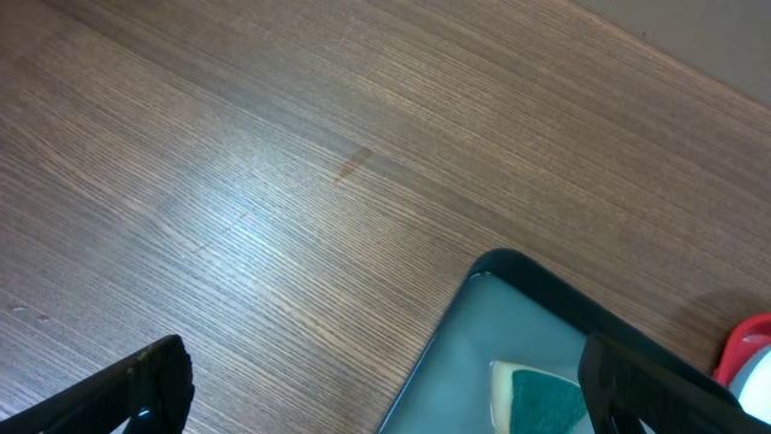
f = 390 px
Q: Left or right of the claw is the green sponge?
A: right
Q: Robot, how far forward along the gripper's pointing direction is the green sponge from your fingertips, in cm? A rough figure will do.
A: about 8 cm
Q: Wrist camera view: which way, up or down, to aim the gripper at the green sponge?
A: down
